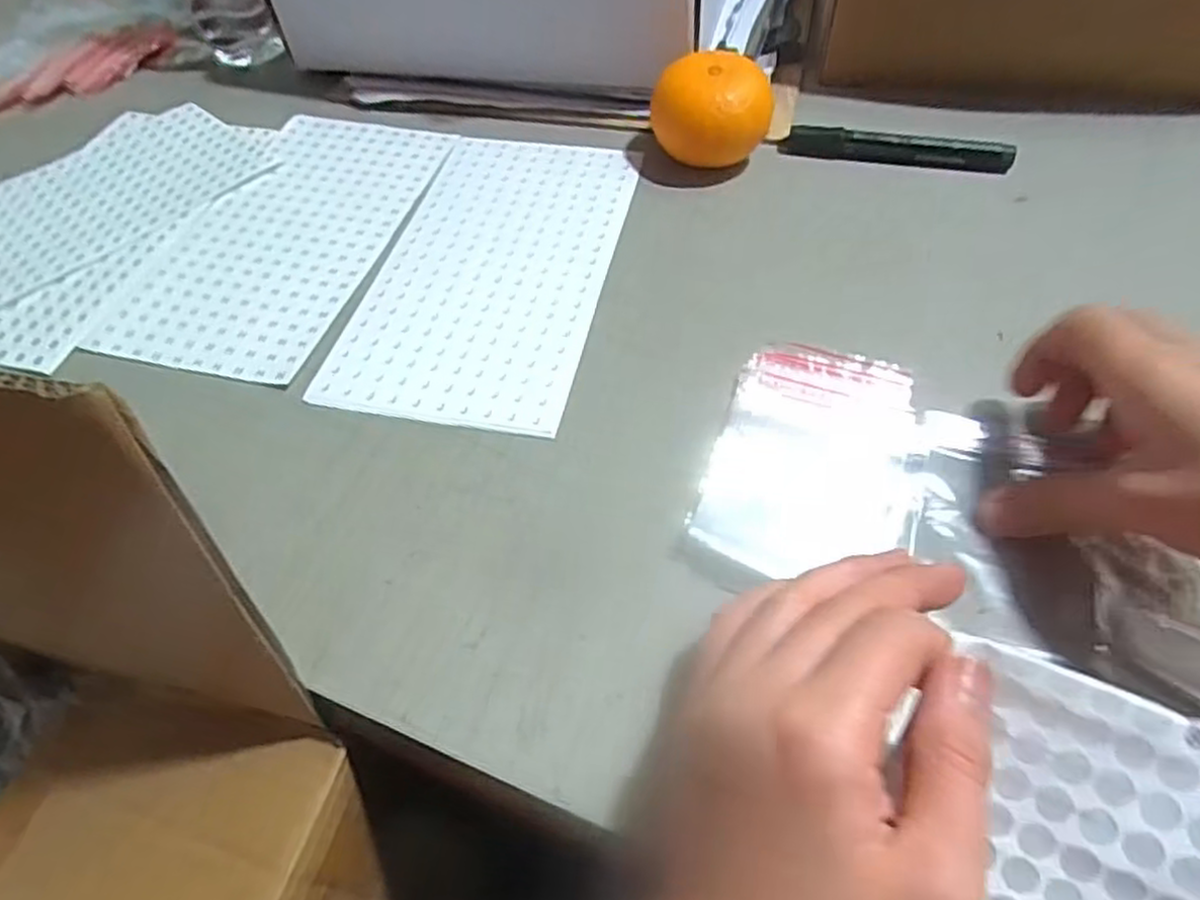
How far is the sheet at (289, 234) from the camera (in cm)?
45.0
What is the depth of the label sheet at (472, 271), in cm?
42.3
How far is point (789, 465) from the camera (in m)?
0.32
